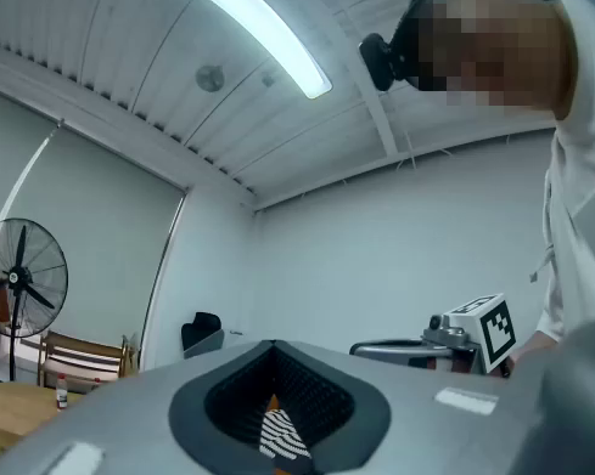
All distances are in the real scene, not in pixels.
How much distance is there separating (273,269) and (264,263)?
172 mm

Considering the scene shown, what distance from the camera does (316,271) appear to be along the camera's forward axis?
71.78 inches

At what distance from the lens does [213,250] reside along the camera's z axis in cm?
197.4

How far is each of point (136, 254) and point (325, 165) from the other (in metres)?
2.24

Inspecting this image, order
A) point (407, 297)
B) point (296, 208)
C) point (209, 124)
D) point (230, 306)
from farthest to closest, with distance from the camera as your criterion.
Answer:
point (296, 208), point (230, 306), point (209, 124), point (407, 297)

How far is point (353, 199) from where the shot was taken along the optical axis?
1902 mm

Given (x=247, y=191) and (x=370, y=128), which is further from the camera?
(x=247, y=191)

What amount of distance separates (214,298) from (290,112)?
204.3 centimetres

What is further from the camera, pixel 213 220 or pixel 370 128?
pixel 213 220

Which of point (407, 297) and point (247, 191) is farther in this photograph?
point (247, 191)

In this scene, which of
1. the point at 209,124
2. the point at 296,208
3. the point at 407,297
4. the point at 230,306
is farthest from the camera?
the point at 296,208

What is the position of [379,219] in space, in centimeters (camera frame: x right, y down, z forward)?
(76.2, -17.3, 167.7)

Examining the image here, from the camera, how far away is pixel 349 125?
60.89 inches

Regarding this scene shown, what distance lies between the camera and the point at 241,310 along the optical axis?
210.4cm

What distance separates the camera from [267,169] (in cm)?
212.3

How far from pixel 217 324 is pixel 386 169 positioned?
2.46 meters

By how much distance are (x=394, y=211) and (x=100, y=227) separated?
277.0cm

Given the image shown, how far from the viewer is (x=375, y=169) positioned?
188.4 centimetres

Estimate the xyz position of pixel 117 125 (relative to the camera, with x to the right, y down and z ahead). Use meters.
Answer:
(-1.713, -1.157, 1.143)

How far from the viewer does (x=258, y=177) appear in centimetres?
226.3

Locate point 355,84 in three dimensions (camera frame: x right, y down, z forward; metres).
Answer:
(0.483, -1.183, 1.193)

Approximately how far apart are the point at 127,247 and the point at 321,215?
2.08 metres

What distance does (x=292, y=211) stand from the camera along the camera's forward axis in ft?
7.58
